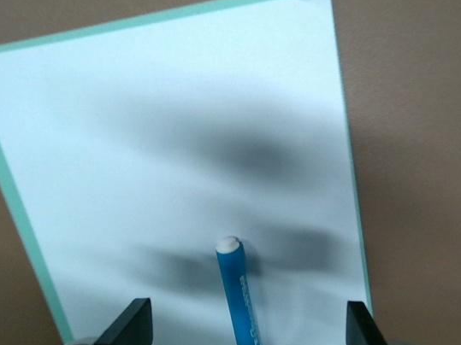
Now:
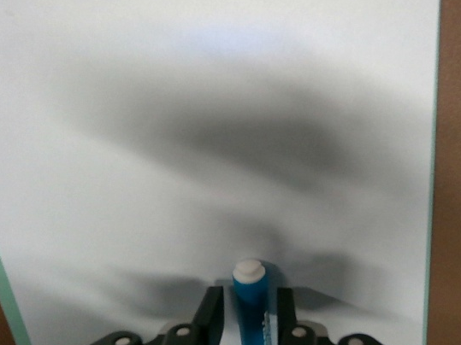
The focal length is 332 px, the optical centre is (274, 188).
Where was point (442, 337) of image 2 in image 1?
[380, 283]
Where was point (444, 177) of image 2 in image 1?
[362, 166]
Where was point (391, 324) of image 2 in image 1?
[341, 275]
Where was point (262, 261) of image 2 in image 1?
[244, 236]
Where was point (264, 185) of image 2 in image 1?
[241, 181]
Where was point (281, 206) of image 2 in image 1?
[254, 195]
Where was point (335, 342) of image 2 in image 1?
[303, 293]
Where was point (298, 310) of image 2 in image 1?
[274, 270]
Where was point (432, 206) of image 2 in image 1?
[357, 186]
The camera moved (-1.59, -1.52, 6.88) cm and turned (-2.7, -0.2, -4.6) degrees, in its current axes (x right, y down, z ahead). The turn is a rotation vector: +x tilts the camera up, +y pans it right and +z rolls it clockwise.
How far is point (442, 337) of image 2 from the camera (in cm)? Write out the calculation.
Same point in image 1: (380, 283)
Lens distortion: small
Without the rotation = (380, 283) rotated by (2.7, 0.2, 4.6) degrees = (373, 274)
Disparity in x = 373 − 442 = -69 px
Pixels from centre = 373 − 274 = 99 px
Depth = (focal length × move right − pixels from centre × move ahead) / disparity = (332 × (-1.59) − 99 × 6.88) / (-69) = (-527.88 − 681.12) / (-69) = -1209 / (-69) = 17.5 cm
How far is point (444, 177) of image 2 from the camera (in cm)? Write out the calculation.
Same point in image 1: (362, 166)
Lens distortion: small
Without the rotation = (362, 166) rotated by (2.7, 0.2, 4.6) degrees = (366, 157)
Disparity in x = 366 − 444 = -78 px
Pixels from centre = 366 − 274 = 92 px
Depth = (focal length × move right − pixels from centre × move ahead) / disparity = (332 × (-1.59) − 92 × 6.88) / (-78) = (-527.88 − 632.96) / (-78) = -1160.84 / (-78) = 14.9 cm
